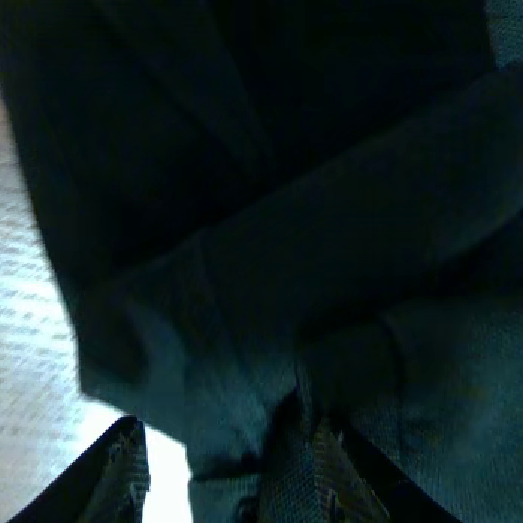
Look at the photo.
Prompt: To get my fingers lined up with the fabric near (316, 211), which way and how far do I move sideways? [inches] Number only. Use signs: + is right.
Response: 0.6

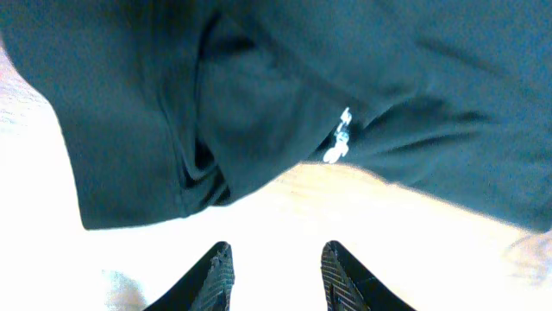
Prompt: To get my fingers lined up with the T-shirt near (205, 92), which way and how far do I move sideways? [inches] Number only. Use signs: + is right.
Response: -1.8

